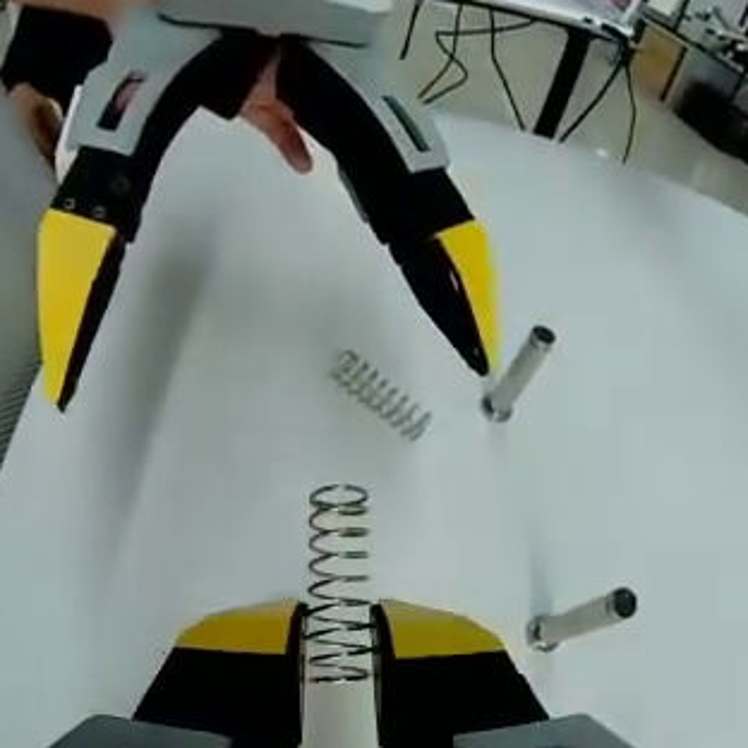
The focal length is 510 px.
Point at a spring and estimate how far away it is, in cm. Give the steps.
Location: (356, 375)
Endpoints: (338, 360), (423, 431)
Size in the image = √((423 - 338)² + (431 - 360)²) = 111 px
Actual size ≈ 5.6 cm
Distance from the camera = focal length · actual size / size in the image = 510 · 5.6 / 111 = 25.7 cm
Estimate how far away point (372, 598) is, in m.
0.189
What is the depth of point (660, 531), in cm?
22.3
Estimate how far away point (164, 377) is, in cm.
24.0
